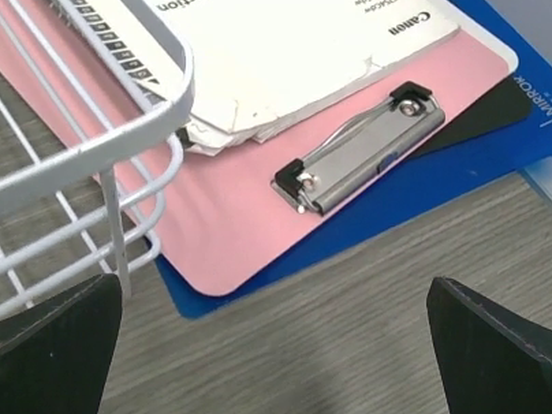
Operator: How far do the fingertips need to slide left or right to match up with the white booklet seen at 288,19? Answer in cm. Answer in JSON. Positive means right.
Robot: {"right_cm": 0.6}
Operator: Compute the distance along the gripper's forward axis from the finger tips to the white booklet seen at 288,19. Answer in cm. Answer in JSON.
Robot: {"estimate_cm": 19.2}
